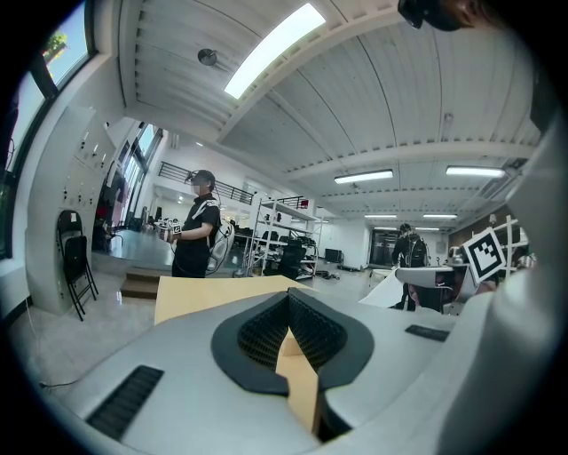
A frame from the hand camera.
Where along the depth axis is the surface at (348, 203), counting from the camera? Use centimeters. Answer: roughly 465 cm
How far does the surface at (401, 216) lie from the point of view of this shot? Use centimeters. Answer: roughly 426 cm
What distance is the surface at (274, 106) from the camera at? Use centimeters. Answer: roughly 147 cm
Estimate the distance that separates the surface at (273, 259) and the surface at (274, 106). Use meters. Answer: roughly 2.61 m
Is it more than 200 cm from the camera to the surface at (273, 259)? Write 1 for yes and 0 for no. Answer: 1
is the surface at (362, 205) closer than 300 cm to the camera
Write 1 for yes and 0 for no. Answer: 0
